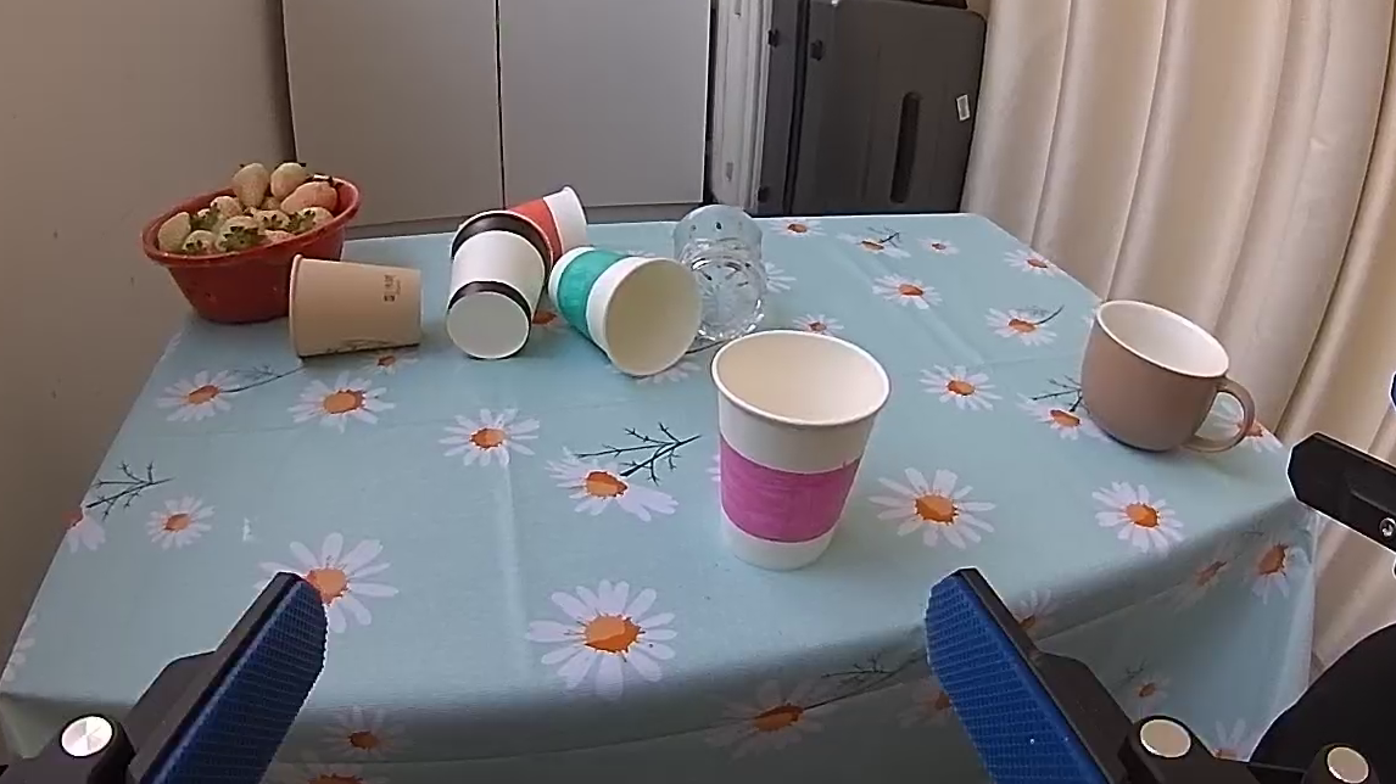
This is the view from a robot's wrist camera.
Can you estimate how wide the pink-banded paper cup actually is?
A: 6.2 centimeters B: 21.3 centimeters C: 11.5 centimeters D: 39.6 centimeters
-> A
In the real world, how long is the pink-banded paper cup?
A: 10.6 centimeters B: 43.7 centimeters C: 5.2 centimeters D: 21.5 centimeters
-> A
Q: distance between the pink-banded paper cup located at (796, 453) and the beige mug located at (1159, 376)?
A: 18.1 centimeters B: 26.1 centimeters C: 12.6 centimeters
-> B
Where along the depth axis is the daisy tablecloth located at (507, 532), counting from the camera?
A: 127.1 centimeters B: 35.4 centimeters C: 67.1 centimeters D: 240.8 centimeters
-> B
